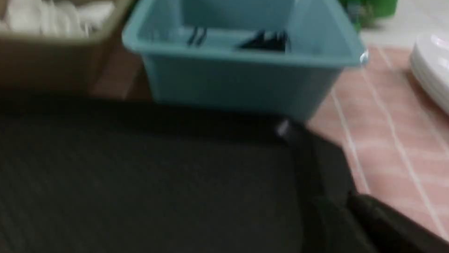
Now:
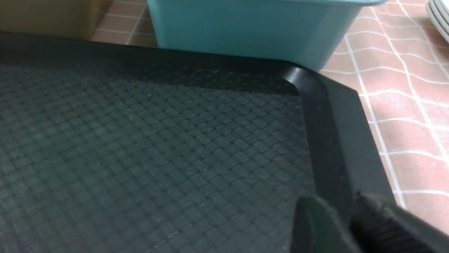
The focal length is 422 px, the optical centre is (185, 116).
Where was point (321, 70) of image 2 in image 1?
[309, 123]
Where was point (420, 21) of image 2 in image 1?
[403, 72]
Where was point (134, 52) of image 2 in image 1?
[131, 107]
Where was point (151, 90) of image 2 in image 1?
[147, 143]
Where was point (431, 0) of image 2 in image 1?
[412, 55]
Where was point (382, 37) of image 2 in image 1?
[366, 89]
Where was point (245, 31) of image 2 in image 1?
[235, 87]
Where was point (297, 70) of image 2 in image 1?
[285, 123]
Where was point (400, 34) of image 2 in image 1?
[384, 85]
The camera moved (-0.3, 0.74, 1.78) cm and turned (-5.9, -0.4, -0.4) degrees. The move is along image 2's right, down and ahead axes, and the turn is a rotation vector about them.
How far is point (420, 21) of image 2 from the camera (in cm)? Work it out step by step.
Match in image 1: (403, 72)
Lens distortion: small
With the camera's turn undone = (403, 72) rotated by (5.9, 0.4, 0.4) degrees = (411, 29)
Shift in x = 411 - 420 = -9 px, too small to triangulate
Depth by eye ≈ 50.8 cm
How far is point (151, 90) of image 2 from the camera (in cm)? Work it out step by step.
Match in image 1: (147, 143)
Lens distortion: small
With the camera's turn undone = (147, 143) rotated by (5.9, 0.4, 0.4) degrees = (150, 99)
Shift in y = 99 - 90 = 9 px, too small to triangulate
Depth by eye ≈ 39.3 cm
